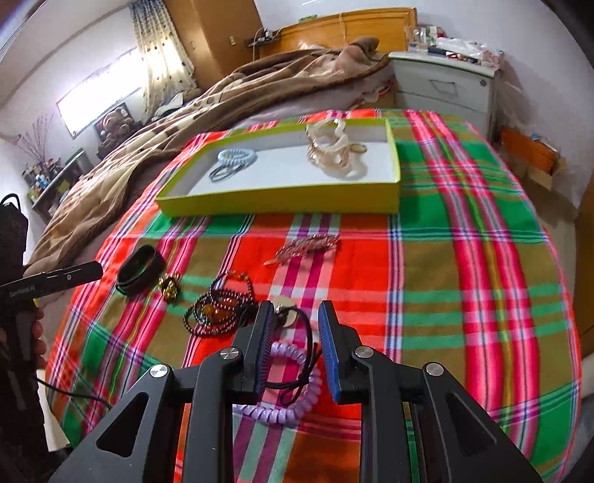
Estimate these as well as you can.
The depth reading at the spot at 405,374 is 7 centimeters.
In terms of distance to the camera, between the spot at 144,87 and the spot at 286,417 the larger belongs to the spot at 144,87.
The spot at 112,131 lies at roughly 152 centimeters from the camera.
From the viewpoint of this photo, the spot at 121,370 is 14 centimeters away.
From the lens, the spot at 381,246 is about 17 centimeters away.
